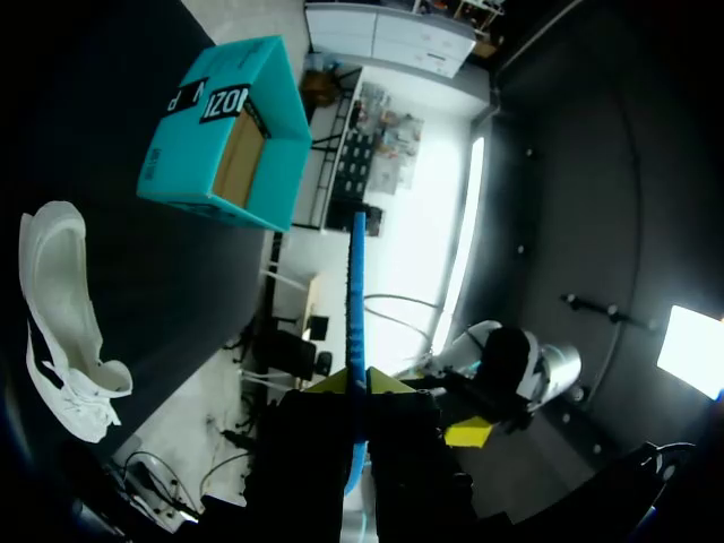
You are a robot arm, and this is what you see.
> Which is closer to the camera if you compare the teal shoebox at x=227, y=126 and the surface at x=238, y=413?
the teal shoebox at x=227, y=126
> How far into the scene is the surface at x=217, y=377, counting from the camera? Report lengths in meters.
1.89 m
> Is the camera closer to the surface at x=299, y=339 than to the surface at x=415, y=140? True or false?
true
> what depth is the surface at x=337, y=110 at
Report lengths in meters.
2.77 m
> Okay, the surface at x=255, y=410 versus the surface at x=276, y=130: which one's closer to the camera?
the surface at x=276, y=130
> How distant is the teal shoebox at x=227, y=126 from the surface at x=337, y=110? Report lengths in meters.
3.38 m
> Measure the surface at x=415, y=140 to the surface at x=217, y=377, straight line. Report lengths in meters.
3.78 m
